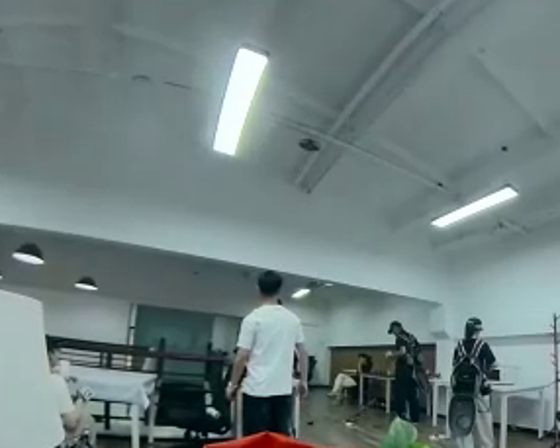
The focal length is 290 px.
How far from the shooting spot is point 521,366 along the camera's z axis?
274.6cm

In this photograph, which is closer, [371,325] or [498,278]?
[498,278]

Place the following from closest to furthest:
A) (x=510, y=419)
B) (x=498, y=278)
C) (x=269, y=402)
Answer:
1. (x=269, y=402)
2. (x=510, y=419)
3. (x=498, y=278)

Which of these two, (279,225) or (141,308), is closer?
(279,225)

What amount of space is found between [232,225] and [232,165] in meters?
0.813

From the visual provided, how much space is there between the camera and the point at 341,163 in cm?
384.1

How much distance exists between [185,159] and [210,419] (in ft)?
10.065

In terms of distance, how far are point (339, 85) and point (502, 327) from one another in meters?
3.862

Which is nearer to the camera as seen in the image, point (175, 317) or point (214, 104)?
point (214, 104)

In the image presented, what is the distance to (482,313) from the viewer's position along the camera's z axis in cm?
368.5

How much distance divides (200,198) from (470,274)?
424.0 centimetres

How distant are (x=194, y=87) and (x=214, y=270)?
116.46 inches

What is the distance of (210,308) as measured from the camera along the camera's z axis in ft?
16.887

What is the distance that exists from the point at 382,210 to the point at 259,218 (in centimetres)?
190.2

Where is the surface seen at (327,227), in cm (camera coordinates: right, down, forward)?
(67.2, 4.5, 437.9)

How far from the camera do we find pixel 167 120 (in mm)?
3758

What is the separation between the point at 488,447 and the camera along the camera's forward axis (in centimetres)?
202.7

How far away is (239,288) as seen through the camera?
5318 millimetres

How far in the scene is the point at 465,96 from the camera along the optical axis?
2531 millimetres

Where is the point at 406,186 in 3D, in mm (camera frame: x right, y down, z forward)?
(1672, -582, 3943)

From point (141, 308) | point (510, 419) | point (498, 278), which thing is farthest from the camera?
point (141, 308)

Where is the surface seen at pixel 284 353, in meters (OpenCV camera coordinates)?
(-0.011, 0.936, 2.125)

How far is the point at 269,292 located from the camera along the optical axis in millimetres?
2358
